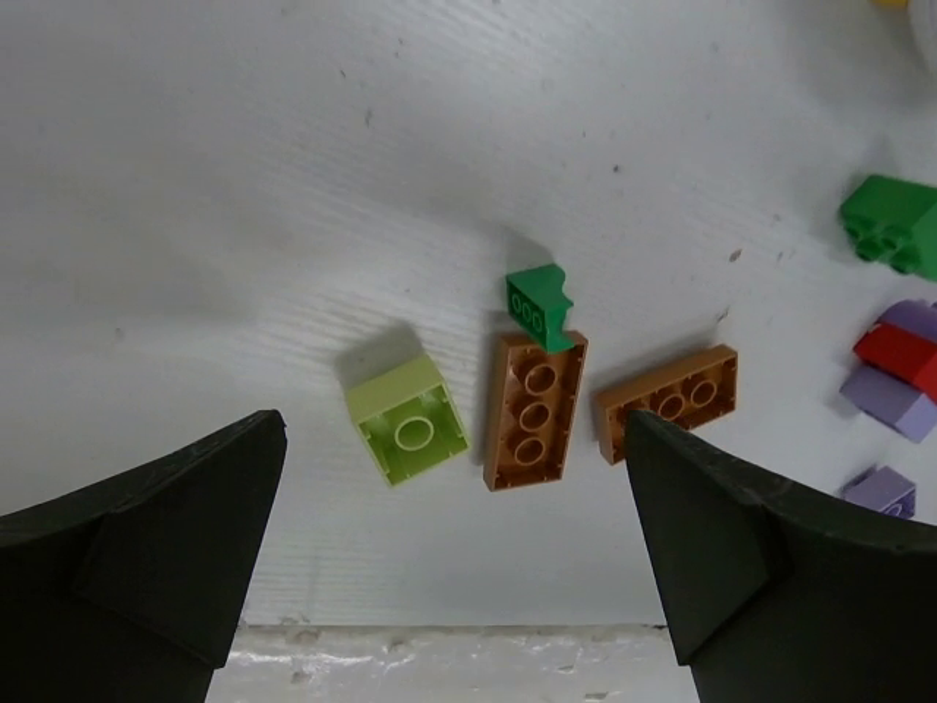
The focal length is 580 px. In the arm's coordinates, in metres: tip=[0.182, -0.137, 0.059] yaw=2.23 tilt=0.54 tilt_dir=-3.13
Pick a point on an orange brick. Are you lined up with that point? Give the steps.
Orange brick: at (535, 384)
Going straight down, the gripper lands at: (401, 341)
Error right in the image ≈ 0.047 m
Error up in the image ≈ -0.023 m
Image right, in the arm's axes = (cos(yaw), sin(yaw)) = (cos(2.23), sin(2.23)) = (-0.612, 0.790)
Image up, in the arm's axes = (-sin(yaw), cos(yaw)) = (-0.790, -0.612)
Move = error right × image right + error up × image up = 0.047 × (-0.612, 0.790) + (-0.023) × (-0.790, -0.612) = (-0.011, 0.051) m
Goal = tip + move = (0.182, -0.137) + (-0.011, 0.051) = (0.171, -0.086) m
Distance to move = √((-0.011)² + 0.051²) = 0.052 m
Lined up (within 0.02 m)? 0.052 ≥ 0.02, so no
